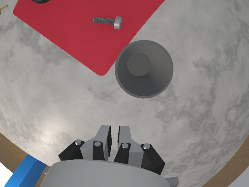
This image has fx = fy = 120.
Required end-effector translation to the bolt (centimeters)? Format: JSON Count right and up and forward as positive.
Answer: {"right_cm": -1.9, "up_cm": 12.5, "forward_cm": 11.4}
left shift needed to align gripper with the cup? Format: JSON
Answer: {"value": false}
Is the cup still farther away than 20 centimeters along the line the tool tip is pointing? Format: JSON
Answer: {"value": false}
